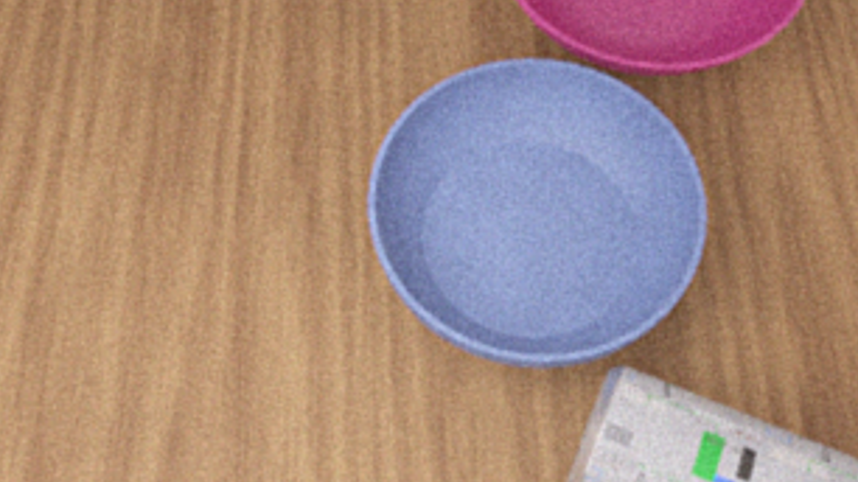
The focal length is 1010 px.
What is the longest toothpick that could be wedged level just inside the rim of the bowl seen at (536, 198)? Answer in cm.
About 16 cm.

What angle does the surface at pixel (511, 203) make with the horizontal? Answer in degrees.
About 0°.

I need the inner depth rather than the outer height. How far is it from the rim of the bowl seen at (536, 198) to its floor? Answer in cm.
About 4 cm.

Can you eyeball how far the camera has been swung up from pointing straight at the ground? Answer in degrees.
About 24°.

